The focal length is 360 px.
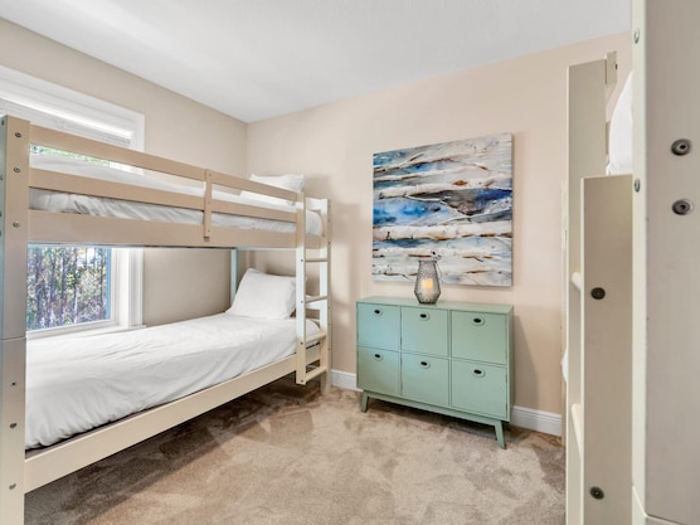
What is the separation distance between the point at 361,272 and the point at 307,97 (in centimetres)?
148

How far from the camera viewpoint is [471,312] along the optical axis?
2056mm

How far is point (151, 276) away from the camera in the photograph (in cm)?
271

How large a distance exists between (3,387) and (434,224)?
2.26m

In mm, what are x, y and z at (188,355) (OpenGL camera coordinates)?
(-812, -468, -1811)

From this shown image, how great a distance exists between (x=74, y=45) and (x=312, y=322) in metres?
2.33

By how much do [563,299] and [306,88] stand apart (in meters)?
2.29

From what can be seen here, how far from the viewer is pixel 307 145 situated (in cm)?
307

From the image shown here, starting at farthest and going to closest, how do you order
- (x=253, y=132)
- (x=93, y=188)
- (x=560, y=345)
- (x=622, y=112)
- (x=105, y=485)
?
1. (x=253, y=132)
2. (x=560, y=345)
3. (x=105, y=485)
4. (x=93, y=188)
5. (x=622, y=112)

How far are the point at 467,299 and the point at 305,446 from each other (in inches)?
54.0

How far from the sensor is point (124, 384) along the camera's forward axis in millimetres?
1512

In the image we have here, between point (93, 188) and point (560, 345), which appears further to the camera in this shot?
point (560, 345)

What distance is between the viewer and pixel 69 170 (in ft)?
4.49

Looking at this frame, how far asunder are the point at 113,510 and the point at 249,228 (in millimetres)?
1424

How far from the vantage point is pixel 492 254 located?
2.30m

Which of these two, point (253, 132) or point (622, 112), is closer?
point (622, 112)

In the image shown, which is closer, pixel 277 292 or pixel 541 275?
pixel 541 275

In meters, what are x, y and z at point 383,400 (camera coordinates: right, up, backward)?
(0.24, -0.99, -2.55)

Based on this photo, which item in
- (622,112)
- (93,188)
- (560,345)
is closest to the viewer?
(622,112)

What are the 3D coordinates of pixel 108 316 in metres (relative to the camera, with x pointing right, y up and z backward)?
(-1.72, -0.38, -2.57)

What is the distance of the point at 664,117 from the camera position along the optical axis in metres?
0.35

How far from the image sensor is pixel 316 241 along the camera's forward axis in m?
2.72

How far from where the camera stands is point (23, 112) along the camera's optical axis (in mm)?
2055
